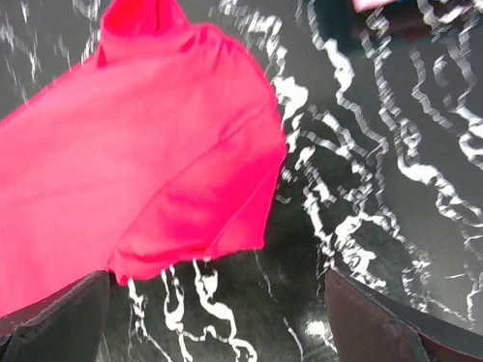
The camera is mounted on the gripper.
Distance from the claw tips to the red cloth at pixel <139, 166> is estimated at 9.6 inches.
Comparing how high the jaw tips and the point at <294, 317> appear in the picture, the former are higher.
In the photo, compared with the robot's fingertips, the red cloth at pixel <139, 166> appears higher.
